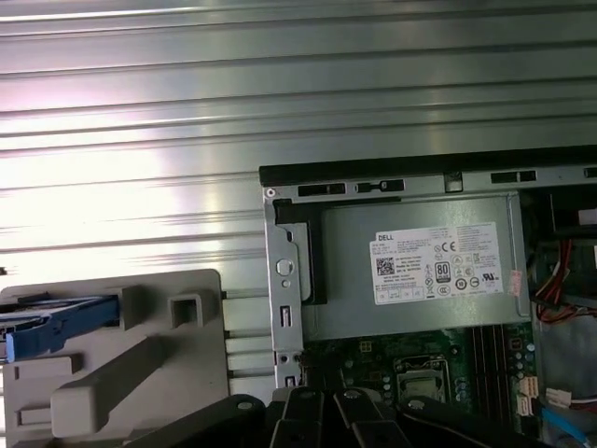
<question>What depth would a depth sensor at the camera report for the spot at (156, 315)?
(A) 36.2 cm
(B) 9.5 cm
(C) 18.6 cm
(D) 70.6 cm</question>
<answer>A</answer>
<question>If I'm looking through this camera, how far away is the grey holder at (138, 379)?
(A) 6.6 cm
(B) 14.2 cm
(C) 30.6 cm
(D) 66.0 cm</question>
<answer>C</answer>
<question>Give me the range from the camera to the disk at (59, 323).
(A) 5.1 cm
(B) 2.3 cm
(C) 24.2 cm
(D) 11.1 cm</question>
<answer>C</answer>
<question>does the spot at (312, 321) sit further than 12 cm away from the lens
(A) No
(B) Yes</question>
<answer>B</answer>
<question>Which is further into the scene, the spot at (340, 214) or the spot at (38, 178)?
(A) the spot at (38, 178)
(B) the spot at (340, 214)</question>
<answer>A</answer>
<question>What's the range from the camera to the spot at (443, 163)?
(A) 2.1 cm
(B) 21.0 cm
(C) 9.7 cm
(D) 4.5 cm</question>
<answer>B</answer>
